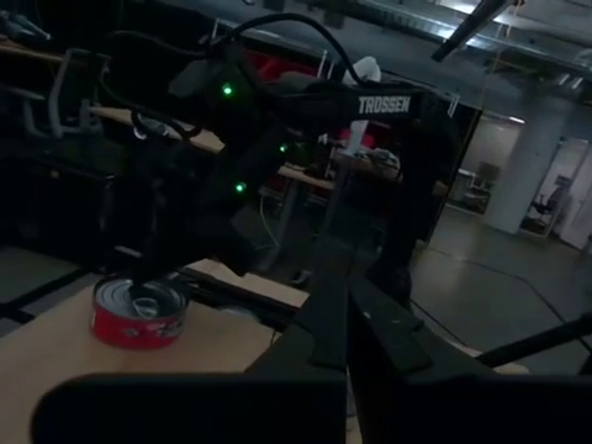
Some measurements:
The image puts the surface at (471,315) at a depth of 10.6ft.
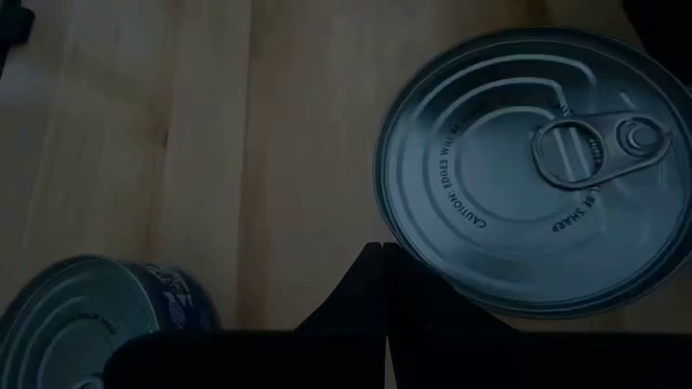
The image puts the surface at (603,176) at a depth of 0.3ft.
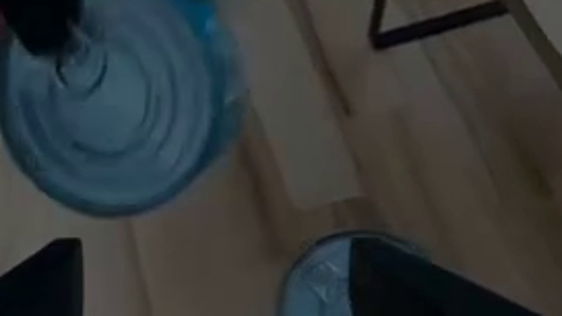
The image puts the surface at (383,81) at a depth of 1.4ft.
